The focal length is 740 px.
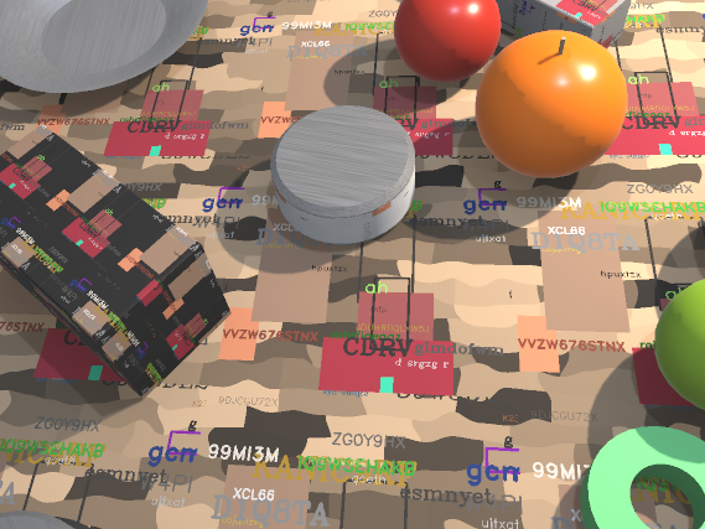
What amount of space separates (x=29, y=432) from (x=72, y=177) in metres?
0.139

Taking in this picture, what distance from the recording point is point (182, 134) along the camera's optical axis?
49.5 cm

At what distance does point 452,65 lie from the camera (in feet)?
1.528

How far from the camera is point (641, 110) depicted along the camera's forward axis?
1.562 ft

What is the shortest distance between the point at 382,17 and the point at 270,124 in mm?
125

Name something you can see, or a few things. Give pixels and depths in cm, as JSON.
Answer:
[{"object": "can", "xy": [343, 174], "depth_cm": 42.1}, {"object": "plate", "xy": [88, 30], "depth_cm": 55.5}, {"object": "box", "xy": [94, 257], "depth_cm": 35.7}]

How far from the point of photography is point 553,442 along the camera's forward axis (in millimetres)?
365

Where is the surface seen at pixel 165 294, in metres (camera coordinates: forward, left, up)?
(0.356, 0.091, -0.014)

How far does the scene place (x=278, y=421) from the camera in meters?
0.381

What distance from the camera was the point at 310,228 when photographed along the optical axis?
0.427m

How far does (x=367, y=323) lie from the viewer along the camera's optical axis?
1.338 ft

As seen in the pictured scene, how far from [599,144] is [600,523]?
0.198 meters

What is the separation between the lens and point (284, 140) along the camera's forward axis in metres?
0.438

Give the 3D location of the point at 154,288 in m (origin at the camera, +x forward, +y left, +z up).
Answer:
(0.346, 0.094, -0.011)
